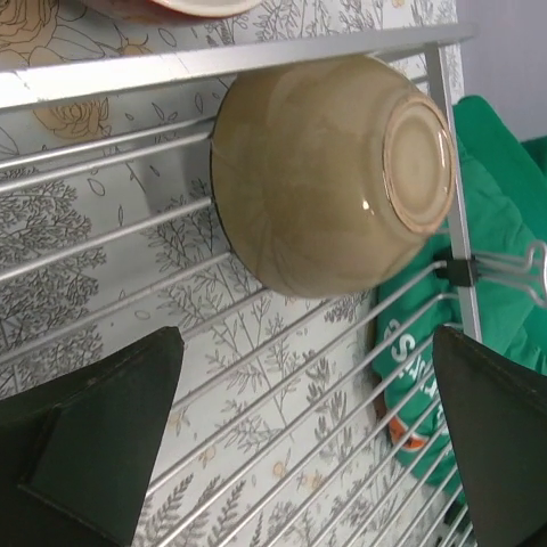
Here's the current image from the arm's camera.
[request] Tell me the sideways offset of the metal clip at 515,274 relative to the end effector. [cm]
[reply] right: 12.3 cm
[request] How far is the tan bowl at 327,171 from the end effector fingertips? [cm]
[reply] 5.6 cm
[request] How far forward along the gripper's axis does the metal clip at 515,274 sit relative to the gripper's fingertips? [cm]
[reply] 9.2 cm
